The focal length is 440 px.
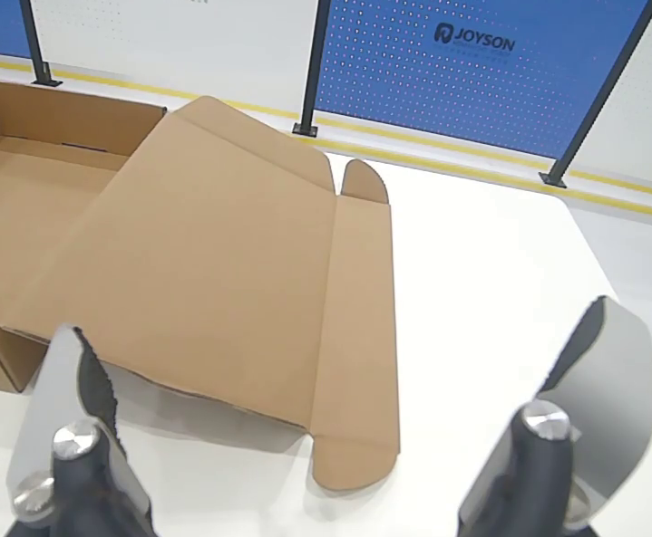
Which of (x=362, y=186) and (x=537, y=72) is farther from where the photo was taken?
(x=537, y=72)

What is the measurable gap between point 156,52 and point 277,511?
2619 millimetres

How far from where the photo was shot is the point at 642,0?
199.0 cm

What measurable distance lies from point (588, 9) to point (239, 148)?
229.0 cm

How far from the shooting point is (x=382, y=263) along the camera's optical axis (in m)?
0.443

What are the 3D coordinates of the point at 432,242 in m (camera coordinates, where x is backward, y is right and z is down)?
(-0.492, 0.120, -0.029)

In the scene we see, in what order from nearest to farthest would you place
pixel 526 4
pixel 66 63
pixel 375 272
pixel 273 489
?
pixel 273 489, pixel 375 272, pixel 526 4, pixel 66 63

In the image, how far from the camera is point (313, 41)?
88.65 inches

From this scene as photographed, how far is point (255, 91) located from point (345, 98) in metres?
0.504

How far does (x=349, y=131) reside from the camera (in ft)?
8.399

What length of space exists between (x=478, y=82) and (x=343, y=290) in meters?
2.275

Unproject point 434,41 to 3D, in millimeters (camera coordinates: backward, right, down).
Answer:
(-2203, 538, -1112)

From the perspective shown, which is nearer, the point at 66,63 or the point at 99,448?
the point at 99,448

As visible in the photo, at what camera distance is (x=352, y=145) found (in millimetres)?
2434

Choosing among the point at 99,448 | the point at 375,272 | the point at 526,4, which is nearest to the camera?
the point at 99,448

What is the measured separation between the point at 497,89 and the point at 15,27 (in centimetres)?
257.0

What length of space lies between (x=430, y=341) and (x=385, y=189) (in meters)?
0.213

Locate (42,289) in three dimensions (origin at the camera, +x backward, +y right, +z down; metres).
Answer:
(-0.267, -0.179, 0.013)

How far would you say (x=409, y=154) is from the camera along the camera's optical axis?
8.093ft

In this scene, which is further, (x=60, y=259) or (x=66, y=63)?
(x=66, y=63)

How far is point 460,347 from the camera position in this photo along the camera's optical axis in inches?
15.12

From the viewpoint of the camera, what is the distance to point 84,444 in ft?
0.253

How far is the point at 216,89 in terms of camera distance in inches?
97.38
